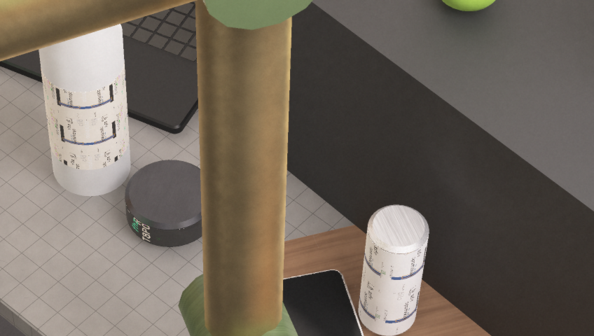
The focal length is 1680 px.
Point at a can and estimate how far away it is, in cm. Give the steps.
Pixel: (392, 269)
Opposite edges: (363, 267), (422, 273)
Apparent size = √((422 - 363)² + (273 - 267)²) = 59 px
Physical size ≈ 5.2 cm
Distance from the camera = focal length · physical size / apparent size = 1680 · 5.2 / 59 = 148.1 cm
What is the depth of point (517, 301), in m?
1.470
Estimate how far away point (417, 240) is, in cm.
143.4
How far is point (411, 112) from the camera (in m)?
1.433
